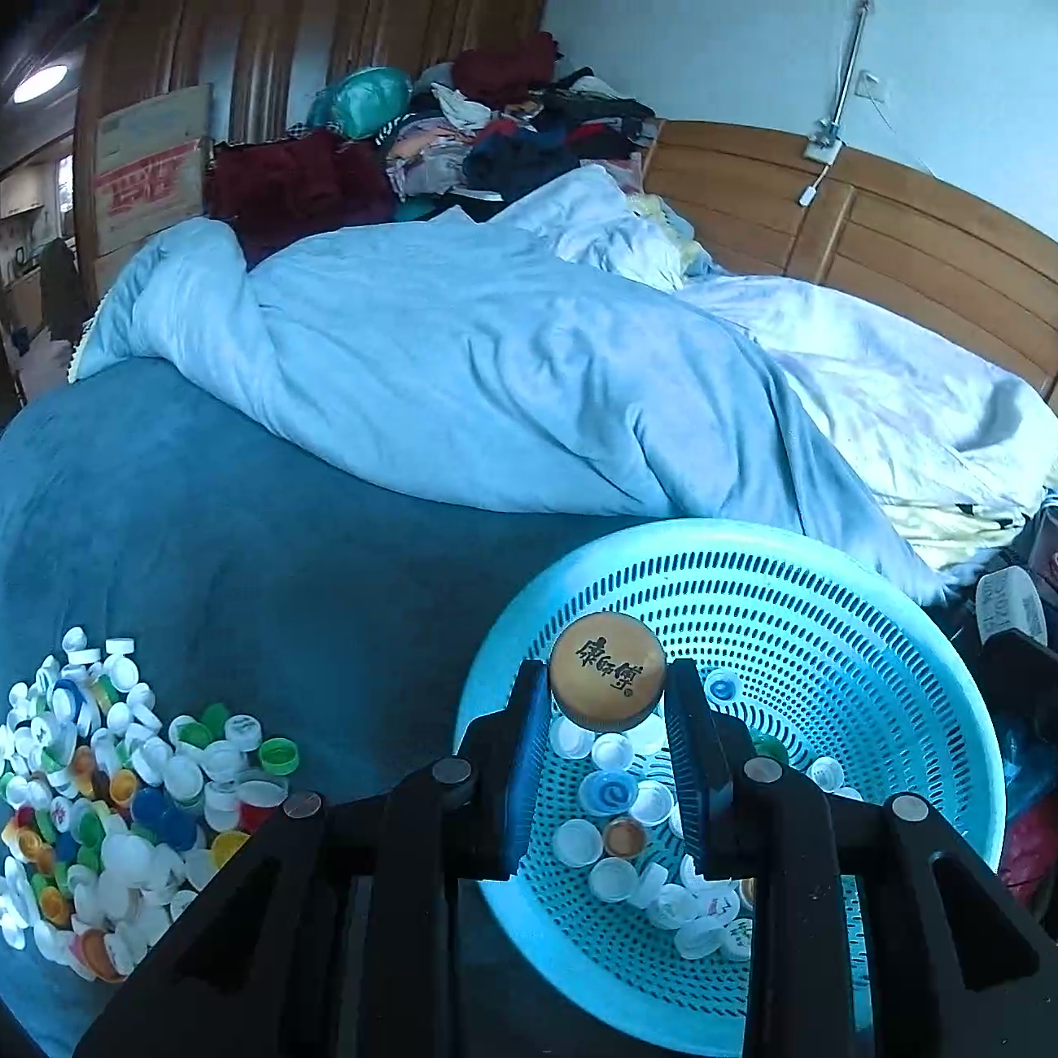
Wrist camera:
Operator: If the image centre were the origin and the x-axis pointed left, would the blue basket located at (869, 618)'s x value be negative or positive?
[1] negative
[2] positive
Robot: [1]
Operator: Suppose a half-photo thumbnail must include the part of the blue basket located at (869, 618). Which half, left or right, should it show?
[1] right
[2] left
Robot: [1]
